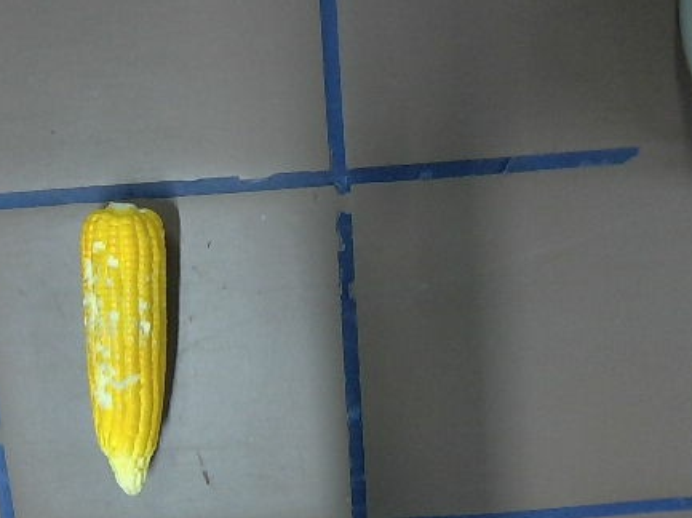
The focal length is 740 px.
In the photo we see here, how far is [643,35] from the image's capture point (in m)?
0.461

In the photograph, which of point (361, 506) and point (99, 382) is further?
point (361, 506)

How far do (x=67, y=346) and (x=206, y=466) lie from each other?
0.398 feet

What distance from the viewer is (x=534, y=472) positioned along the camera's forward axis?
19.86 inches

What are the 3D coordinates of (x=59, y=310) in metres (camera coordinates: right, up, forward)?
(-0.182, -0.033, 0.459)

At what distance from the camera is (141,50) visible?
0.436 metres

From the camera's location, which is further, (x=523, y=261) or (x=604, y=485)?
(x=604, y=485)

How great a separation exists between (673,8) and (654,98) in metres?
0.052

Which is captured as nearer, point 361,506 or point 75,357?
point 75,357

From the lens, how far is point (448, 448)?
0.496 metres

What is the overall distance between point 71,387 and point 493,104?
1.050 feet

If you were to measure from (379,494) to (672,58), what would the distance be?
0.328 meters

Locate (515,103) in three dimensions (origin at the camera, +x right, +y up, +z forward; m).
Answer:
(0.101, 0.093, 0.461)

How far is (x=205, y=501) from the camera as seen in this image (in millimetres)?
489

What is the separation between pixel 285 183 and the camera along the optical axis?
0.457 m

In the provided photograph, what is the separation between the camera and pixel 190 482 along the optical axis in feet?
1.593

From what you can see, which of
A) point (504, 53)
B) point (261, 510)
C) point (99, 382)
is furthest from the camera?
point (261, 510)

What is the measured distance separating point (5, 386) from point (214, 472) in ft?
0.487

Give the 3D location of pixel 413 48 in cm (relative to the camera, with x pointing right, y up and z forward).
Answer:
(3.9, 12.4, 45.0)

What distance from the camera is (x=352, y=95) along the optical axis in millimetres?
452

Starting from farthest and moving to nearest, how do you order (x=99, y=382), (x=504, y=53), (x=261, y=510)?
(x=261, y=510)
(x=504, y=53)
(x=99, y=382)

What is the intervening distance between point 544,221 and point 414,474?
18.6 cm

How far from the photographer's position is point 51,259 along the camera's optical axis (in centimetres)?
45.3
